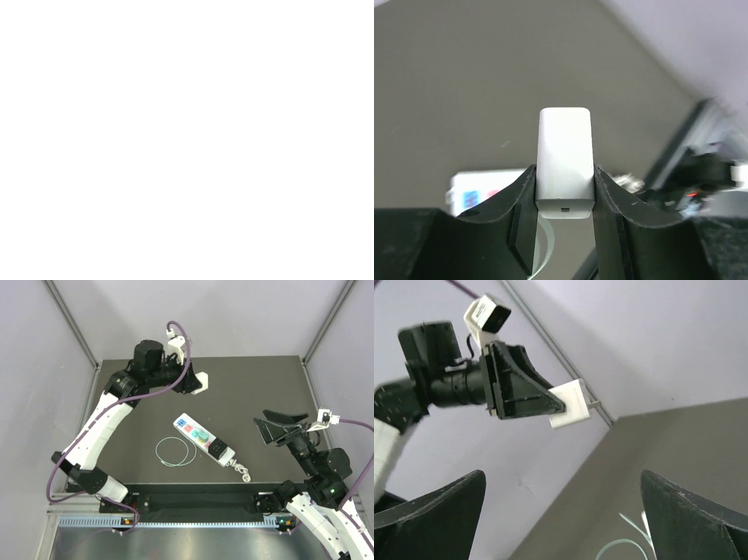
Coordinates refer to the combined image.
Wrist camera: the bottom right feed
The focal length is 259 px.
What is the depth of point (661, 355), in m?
0.78
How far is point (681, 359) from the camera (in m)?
0.75
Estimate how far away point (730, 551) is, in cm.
6.6
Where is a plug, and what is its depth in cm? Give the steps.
Position in the image: (570, 404)
Opposite edges: (565, 383), (577, 421)
Span in the image = sqrt((577 - 565)^2 + (421 - 383)^2) = 40 px
Actual span ≈ 5.2 cm
Depth = focal length * actual span / span in the image = 259 * 5.2 / 40 = 33.7 cm
